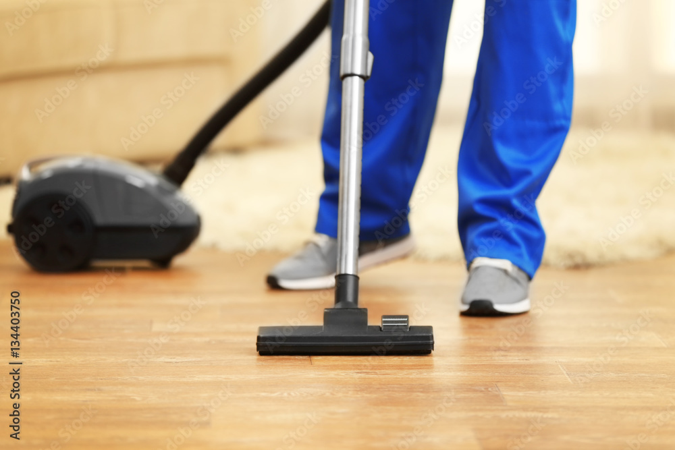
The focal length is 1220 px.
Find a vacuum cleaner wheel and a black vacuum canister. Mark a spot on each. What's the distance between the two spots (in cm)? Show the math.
Vacuum cleaner wheel: pixel (54, 233), depth ≈ 228.4 cm
Black vacuum canister: pixel (98, 213), depth ≈ 227.8 cm
Offset in the image plane ≈ 9.1 cm
Depth offset = 228.4 − 227.8 = 0.6 cm
Distance = √(offset in the image plane² + depth offset²) = √(9.1² + 0.6²) = 9.1 cm
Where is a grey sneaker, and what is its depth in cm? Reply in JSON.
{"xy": [325, 262], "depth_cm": 218.2}
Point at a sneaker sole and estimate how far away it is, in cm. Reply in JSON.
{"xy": [363, 266], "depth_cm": 225.0}
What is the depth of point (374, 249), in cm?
225.0
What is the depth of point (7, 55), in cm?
334.9
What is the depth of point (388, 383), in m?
1.653
